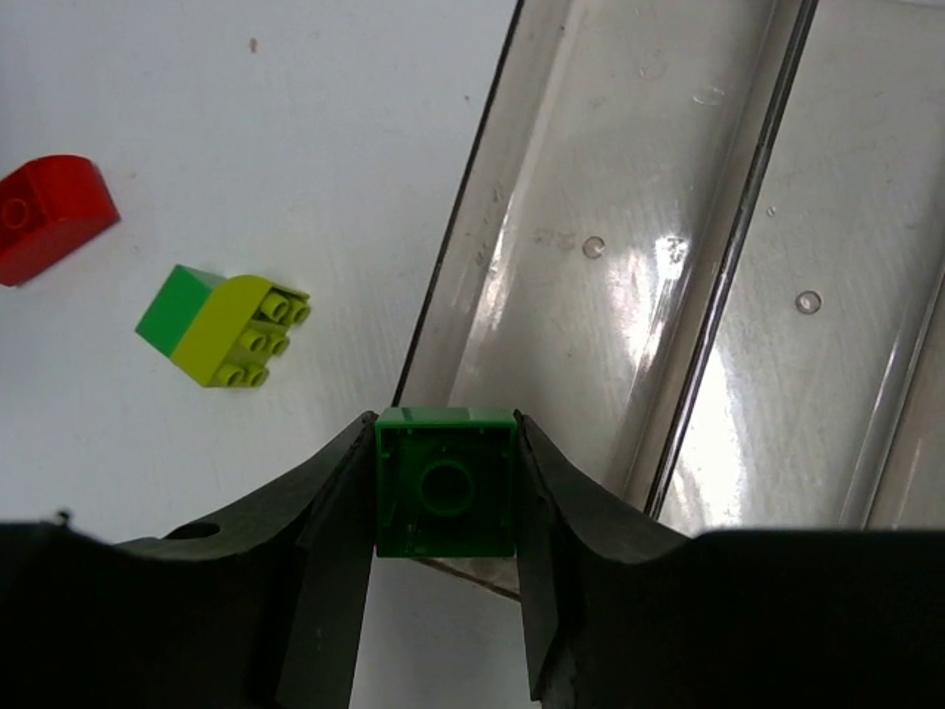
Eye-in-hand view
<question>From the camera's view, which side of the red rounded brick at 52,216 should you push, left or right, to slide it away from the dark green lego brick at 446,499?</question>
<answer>right</answer>
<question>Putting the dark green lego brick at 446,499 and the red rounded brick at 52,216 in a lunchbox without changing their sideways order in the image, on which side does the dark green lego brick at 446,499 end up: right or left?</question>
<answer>right</answer>
